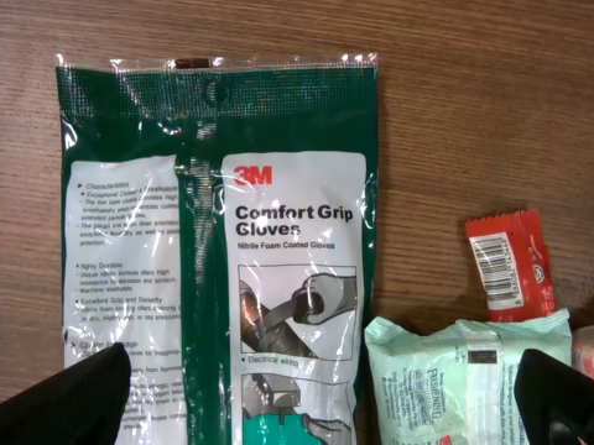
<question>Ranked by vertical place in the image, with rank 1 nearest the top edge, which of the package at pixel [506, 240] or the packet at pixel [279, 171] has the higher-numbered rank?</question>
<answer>The package</answer>
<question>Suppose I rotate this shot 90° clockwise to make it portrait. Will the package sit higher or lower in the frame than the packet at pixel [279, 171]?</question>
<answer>Lower</answer>
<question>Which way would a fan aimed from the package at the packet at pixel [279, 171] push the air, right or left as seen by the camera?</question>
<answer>Left</answer>
